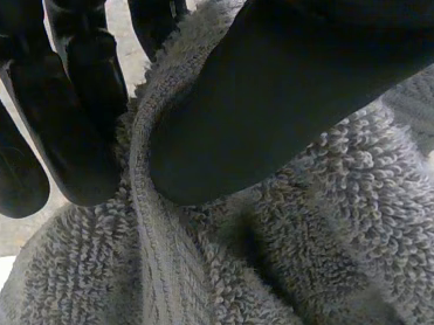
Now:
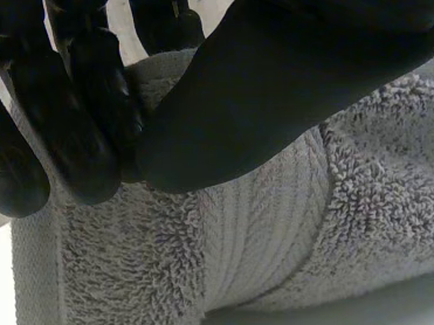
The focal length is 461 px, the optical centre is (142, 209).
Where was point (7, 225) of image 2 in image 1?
hidden
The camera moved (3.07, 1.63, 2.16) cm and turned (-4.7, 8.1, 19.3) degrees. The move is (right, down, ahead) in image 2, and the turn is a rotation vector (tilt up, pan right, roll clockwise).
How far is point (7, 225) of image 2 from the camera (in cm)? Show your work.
Same point in image 1: hidden, so can't triangulate
Depth ≈ 63.0 cm
